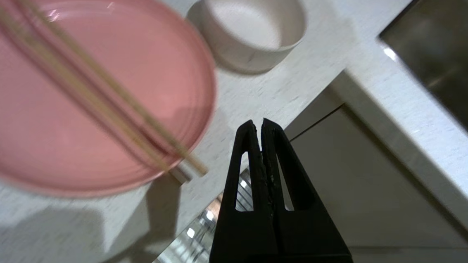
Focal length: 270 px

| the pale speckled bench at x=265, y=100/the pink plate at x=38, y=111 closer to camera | the pink plate |
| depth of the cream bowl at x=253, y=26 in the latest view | 32.7 centimeters |
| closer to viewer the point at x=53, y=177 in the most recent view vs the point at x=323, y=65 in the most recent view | the point at x=53, y=177 in the most recent view |
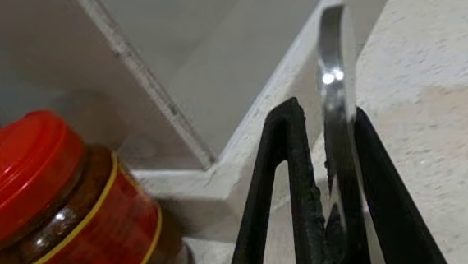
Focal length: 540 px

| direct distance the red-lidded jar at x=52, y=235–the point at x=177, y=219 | 8.8 centimeters |
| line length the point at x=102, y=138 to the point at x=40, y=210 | 9.4 centimeters |
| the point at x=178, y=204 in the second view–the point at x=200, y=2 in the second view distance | 11.3 centimeters |
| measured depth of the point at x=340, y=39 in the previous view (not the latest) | 40.6 centimeters |
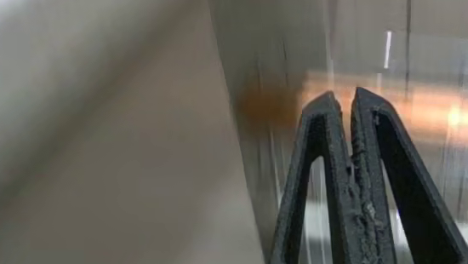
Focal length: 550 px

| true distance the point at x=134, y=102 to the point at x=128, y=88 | 0.8 centimeters |
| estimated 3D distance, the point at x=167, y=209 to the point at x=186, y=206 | 2.2 centimeters |
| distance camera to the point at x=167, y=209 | 28.6 centimeters |
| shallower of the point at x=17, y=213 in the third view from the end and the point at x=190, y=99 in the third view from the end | the point at x=17, y=213 in the third view from the end |
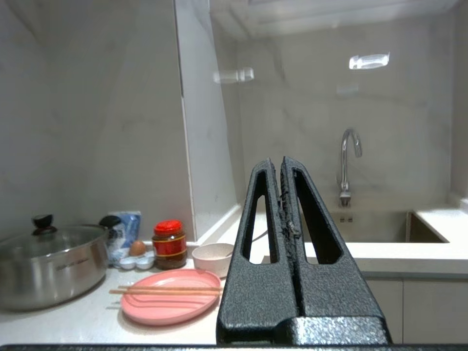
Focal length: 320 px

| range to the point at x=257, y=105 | 142.2 centimeters |
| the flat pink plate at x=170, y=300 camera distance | 65.1 centimeters |
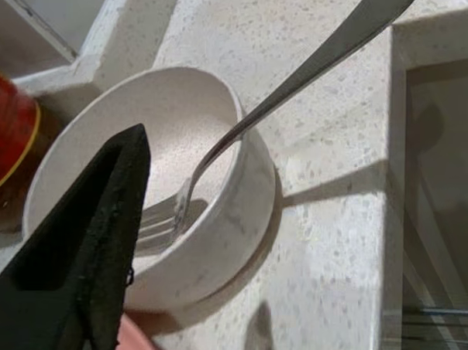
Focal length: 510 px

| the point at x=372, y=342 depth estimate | 19.2 centimeters |
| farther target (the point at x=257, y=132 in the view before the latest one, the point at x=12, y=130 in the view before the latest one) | the point at x=257, y=132 in the view before the latest one |
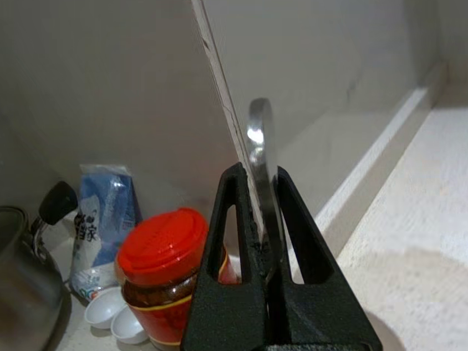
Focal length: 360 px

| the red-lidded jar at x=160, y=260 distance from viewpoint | 24.8 centimeters |
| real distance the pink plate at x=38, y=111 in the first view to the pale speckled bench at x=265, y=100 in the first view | 21.9 centimeters |
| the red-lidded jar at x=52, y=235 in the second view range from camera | 23.5 centimeters |
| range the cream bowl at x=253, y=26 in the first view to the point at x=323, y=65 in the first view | 11.6 centimeters |
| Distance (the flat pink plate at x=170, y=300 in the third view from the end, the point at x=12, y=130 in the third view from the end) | 60.4 centimeters |
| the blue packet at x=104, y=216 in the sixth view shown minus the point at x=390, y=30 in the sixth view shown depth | -8.6 centimeters |
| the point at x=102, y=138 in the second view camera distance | 32.2 centimeters |
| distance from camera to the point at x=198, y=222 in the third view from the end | 91.4 centimeters |
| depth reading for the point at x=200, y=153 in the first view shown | 26.3 centimeters |
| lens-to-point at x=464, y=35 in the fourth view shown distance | 111.4 centimeters |
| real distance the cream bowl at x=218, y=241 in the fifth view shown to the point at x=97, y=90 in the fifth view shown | 16.1 centimeters |
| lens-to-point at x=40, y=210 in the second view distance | 23.3 centimeters |
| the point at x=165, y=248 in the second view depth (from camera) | 27.6 centimeters |
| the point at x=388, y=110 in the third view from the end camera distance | 127.0 centimeters |
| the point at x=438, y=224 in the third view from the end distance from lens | 99.3 centimeters |
